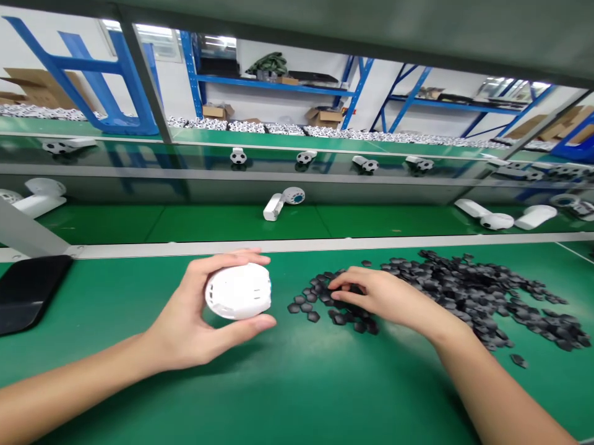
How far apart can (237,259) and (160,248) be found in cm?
30.1

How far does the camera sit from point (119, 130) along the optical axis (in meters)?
0.813

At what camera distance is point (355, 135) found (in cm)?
222.5

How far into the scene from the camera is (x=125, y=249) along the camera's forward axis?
345 mm

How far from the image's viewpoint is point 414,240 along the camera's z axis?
0.512 metres

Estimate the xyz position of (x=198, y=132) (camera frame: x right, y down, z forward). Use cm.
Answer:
(-119.5, -144.7, 224.5)

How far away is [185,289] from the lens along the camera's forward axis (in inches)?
5.96

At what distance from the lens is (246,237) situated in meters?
0.444

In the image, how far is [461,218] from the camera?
2.210 feet

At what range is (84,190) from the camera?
0.499 m

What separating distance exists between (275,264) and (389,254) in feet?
0.850

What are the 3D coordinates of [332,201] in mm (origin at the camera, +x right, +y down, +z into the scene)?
(107, -88, 619)

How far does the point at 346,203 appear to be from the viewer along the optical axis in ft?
2.038

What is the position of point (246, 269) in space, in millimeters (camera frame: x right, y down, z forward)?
(-47, 57, 172)

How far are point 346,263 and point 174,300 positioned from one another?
0.328 metres
